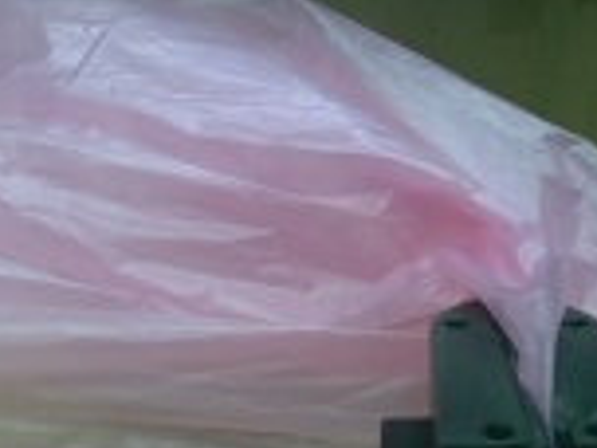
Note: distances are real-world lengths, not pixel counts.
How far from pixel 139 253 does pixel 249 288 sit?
0.051 ft

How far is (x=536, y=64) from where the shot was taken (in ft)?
0.53

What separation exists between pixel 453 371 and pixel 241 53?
0.226 feet

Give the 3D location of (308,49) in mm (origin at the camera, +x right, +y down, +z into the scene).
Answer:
(2, -26, 134)

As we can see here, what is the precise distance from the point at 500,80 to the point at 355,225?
6.0cm

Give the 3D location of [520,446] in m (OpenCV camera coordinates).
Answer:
(0.020, 0.020, 0.073)

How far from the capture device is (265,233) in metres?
0.12

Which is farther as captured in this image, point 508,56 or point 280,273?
point 508,56

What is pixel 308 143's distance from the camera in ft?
0.39

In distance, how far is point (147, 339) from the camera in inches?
4.40

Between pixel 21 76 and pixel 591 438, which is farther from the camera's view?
pixel 21 76

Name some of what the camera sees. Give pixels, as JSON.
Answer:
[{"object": "thin pink film", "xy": [100, 210]}]

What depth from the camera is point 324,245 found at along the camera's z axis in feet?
0.40

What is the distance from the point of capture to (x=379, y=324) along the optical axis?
0.376 ft

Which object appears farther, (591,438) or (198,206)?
(198,206)

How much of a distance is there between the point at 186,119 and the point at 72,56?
0.02 m

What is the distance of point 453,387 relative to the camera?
0.08m

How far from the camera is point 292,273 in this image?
122 mm
